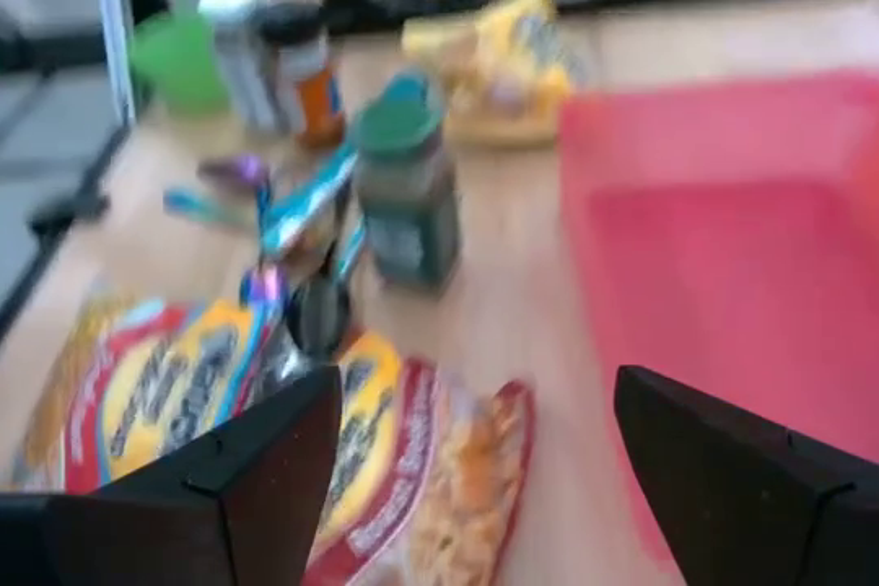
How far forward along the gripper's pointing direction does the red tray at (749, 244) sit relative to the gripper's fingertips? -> The red tray at (749, 244): 20.6 centimetres.
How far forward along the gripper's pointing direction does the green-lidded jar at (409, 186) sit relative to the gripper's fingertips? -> The green-lidded jar at (409, 186): 15.9 centimetres.
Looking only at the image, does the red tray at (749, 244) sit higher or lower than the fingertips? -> The red tray at (749, 244) is higher in the image.
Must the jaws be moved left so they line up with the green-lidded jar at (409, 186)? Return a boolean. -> true
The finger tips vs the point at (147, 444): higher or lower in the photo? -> In the photo, the finger tips appear higher than the point at (147, 444).
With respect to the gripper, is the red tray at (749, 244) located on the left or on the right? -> Hmm, right.
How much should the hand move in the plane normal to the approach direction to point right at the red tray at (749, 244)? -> It's 18.0 centimetres to the right and 2.5 centimetres down.
